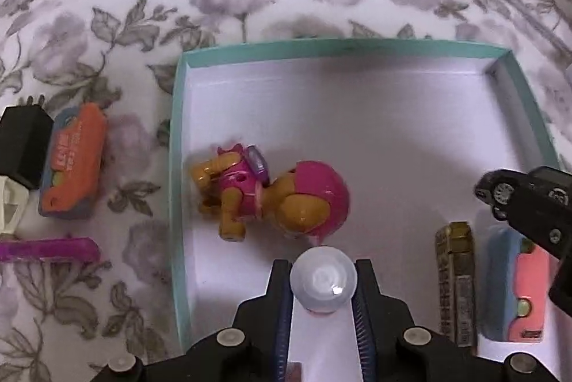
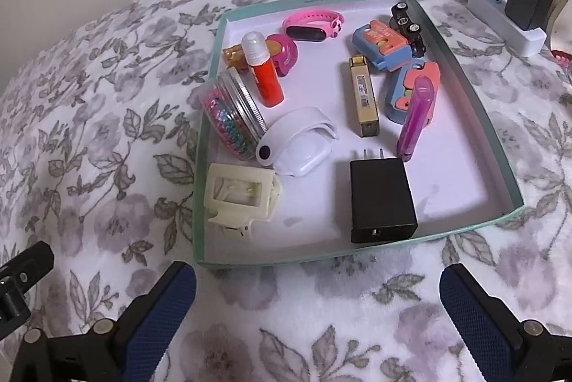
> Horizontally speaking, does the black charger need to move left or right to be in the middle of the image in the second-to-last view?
right
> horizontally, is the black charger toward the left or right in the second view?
right
